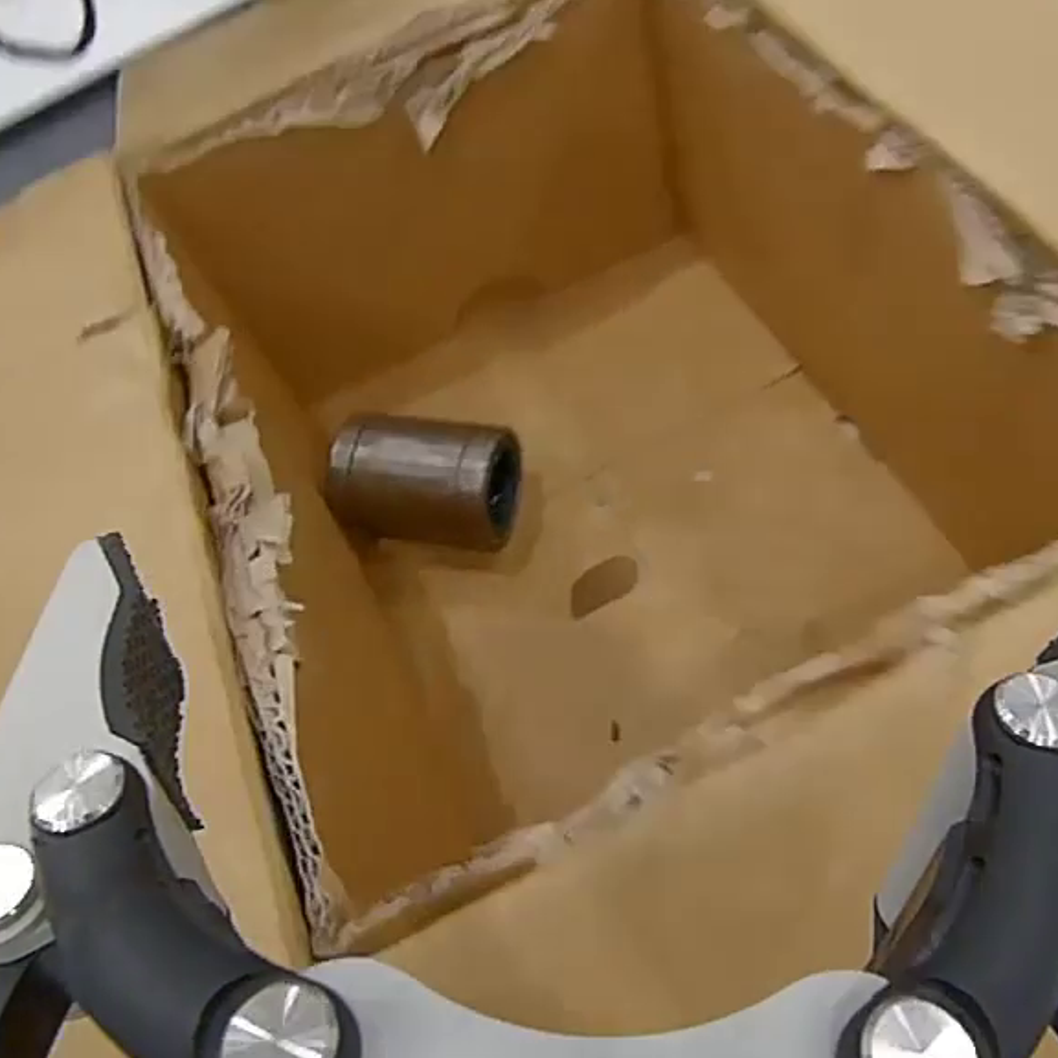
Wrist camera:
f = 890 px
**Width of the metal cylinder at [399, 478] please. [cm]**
5.0

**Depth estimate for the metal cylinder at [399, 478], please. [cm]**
36.7

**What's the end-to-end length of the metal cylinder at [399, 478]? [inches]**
3.1

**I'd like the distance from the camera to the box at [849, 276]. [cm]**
33.3

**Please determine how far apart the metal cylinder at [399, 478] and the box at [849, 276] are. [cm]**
19.7

